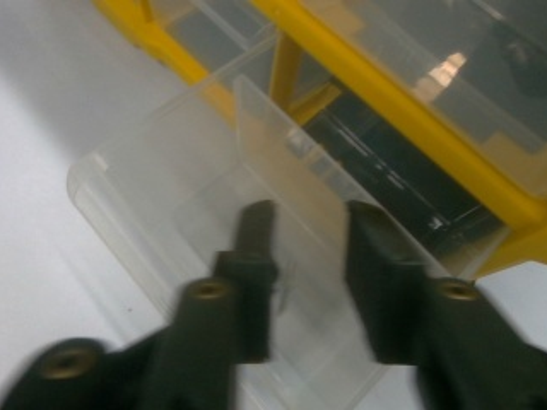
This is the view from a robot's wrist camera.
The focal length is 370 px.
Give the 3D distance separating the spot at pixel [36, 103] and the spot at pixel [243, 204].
15.7 centimeters
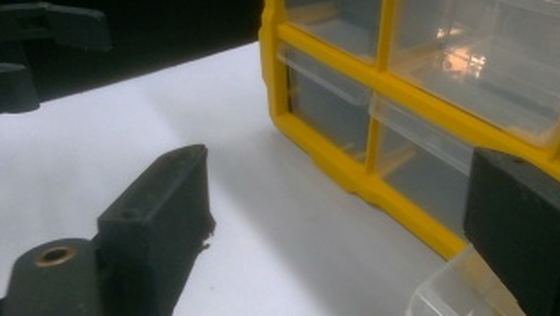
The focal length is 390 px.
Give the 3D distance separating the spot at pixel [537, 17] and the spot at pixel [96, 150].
39.2 centimeters
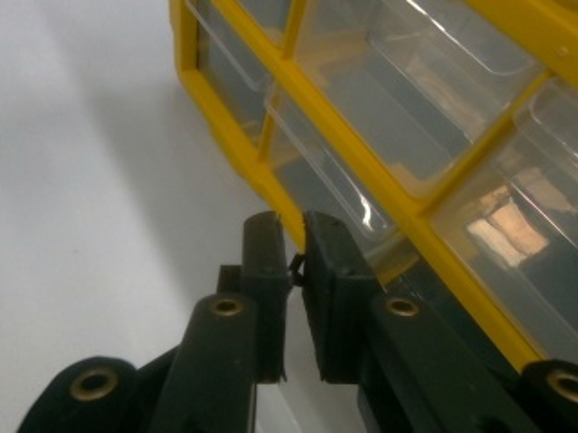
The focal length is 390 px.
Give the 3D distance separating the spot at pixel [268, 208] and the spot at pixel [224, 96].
10.3 centimeters
